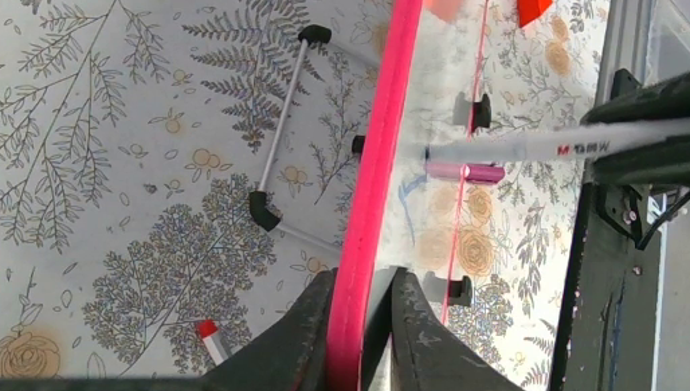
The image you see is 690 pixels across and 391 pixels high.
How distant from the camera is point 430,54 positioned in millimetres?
148

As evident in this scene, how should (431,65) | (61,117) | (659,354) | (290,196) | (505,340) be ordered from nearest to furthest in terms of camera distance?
(431,65)
(61,117)
(290,196)
(505,340)
(659,354)

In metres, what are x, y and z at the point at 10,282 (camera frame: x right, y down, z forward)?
(-0.159, 0.042, 0.278)

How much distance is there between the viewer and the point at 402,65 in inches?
4.72

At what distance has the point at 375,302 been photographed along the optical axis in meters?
0.107

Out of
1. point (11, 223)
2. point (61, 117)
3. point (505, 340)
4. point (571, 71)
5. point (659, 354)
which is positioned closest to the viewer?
point (11, 223)

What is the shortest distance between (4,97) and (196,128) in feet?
0.325

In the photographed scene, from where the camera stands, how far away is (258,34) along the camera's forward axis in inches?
15.54

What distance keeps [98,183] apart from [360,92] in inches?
7.79

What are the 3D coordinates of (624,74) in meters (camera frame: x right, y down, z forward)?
(0.317, -0.137, 0.642)

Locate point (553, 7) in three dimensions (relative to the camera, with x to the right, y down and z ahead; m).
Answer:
(0.224, -0.201, 0.613)

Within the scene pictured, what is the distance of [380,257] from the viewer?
10.9 cm

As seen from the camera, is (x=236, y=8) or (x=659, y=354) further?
(x=659, y=354)

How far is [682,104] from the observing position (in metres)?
0.156

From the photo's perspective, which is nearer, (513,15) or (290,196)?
(290,196)

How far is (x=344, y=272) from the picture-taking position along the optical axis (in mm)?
100

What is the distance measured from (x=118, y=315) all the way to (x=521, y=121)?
384 mm

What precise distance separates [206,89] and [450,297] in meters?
0.221

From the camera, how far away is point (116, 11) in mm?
344

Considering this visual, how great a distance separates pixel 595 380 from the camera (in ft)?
1.603

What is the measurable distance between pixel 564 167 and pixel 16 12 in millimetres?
456

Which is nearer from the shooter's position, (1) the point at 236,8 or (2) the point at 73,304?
(2) the point at 73,304

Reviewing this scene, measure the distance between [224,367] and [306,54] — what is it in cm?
34.9
